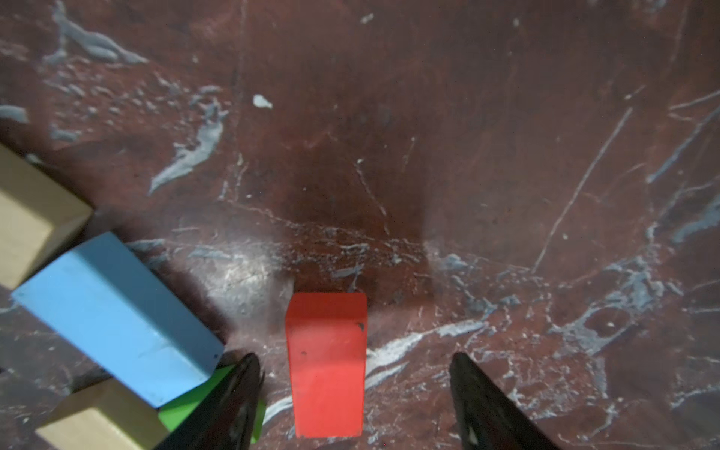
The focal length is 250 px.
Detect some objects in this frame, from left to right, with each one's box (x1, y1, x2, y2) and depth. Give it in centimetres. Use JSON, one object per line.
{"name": "blue block", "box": [12, 232, 224, 407], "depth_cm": 8.1}
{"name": "beige wooden block", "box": [36, 379, 168, 450], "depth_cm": 10.3}
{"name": "green block", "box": [158, 366, 234, 432], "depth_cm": 10.1}
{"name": "red block", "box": [285, 293, 368, 438], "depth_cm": 9.1}

